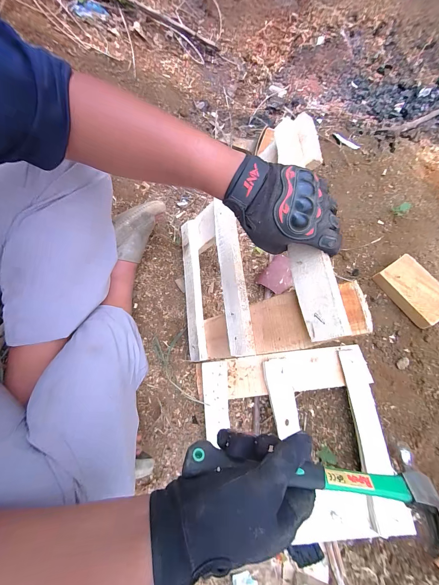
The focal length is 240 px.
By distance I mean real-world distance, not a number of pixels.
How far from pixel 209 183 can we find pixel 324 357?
0.482 metres

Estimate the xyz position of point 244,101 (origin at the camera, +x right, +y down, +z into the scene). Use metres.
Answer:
(0.089, -0.687, 0.857)

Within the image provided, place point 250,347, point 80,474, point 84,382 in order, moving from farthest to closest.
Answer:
point 250,347 > point 84,382 > point 80,474

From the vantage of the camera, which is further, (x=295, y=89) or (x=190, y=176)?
(x=295, y=89)

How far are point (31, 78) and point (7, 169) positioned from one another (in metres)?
0.166

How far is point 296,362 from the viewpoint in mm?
561

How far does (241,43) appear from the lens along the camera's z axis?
895 millimetres

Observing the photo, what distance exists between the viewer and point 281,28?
2.966 ft

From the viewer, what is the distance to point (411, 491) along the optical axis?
0.246 meters

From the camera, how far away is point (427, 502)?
0.240 metres

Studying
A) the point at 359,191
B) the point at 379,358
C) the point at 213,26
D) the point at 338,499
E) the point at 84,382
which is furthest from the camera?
the point at 213,26

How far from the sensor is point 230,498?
188 mm

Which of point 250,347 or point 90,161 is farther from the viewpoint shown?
point 250,347

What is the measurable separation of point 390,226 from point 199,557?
796 millimetres

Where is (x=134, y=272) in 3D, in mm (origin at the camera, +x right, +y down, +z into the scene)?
(-195, -46, 544)

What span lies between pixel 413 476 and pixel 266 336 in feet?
0.758

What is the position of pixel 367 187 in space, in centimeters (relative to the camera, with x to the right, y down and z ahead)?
(44.0, -31.3, 70.8)

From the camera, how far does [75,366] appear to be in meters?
0.354

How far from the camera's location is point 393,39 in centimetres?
98.7

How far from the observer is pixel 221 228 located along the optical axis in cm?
49.0

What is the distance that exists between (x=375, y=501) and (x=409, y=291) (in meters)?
0.445

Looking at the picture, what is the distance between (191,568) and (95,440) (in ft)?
0.642
